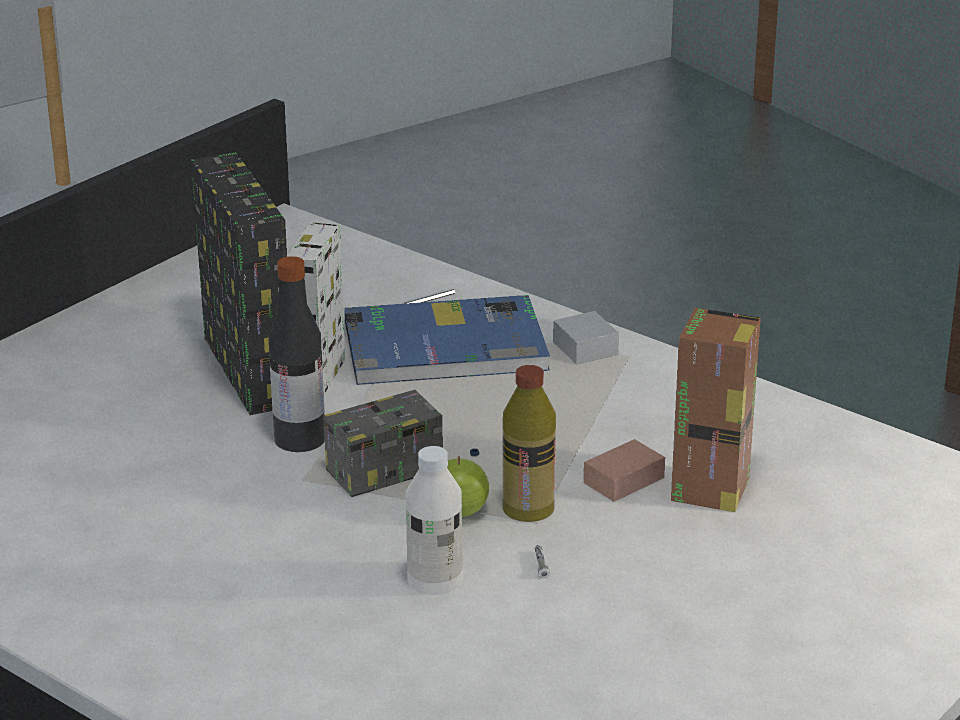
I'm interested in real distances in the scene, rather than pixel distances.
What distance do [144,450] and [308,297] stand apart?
0.261 meters

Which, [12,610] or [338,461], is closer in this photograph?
[12,610]

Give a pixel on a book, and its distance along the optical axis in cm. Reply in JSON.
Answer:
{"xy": [444, 339], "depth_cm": 263.2}

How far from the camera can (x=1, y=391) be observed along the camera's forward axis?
2.568 metres

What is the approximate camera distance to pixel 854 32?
208.09 inches

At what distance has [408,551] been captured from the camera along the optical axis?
7.200 ft

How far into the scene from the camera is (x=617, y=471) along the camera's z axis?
7.715 feet

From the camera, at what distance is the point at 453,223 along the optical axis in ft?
16.445

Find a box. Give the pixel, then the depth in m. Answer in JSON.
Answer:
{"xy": [238, 272], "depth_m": 2.430}

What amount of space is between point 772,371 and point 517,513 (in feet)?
7.090

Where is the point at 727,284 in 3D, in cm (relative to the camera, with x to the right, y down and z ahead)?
(55.5, -16.9, 473.5)

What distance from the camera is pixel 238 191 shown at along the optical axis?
97.46 inches

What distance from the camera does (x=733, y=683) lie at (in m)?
2.070

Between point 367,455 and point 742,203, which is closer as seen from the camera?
point 367,455

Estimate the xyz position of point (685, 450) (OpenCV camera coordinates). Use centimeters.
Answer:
(22.5, 9.9, 231.4)

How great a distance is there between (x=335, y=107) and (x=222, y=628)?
3.341 meters

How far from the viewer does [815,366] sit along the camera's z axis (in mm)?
4411

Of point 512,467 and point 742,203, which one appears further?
point 742,203

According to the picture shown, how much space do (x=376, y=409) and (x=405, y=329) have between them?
0.952ft
